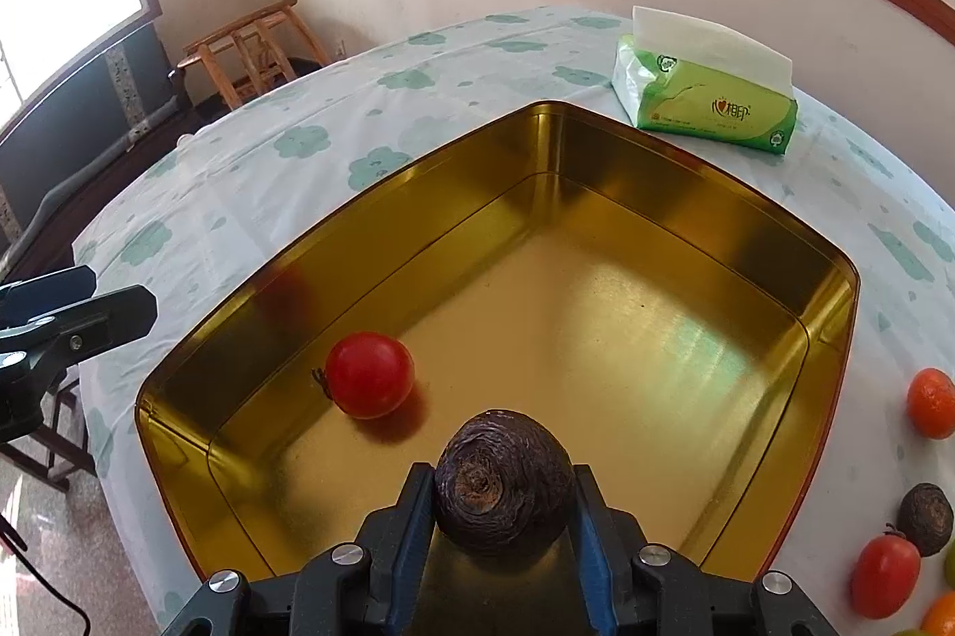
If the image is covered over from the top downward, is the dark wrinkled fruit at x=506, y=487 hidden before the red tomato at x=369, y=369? no
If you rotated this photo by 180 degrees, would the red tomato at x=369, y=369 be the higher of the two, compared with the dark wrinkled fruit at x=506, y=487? no
